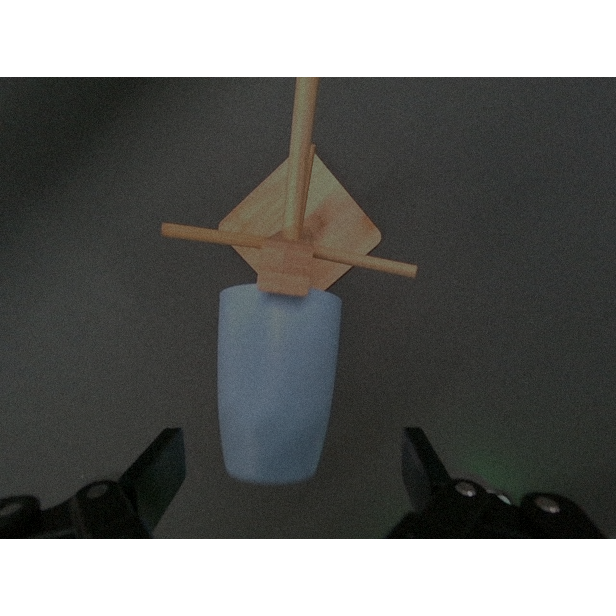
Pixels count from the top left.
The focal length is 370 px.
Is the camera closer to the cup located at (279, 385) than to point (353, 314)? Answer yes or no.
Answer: yes
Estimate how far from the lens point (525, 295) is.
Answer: approx. 52.7 centimeters
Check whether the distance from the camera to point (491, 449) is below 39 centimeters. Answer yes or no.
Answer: no
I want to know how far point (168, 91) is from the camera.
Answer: approx. 46.1 centimeters
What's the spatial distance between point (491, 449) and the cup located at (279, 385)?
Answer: approx. 52.4 centimeters
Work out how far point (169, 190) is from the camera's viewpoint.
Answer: approx. 48.9 centimeters
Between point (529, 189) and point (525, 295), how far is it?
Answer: approx. 14.5 centimeters
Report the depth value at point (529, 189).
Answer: approx. 49.4 centimeters
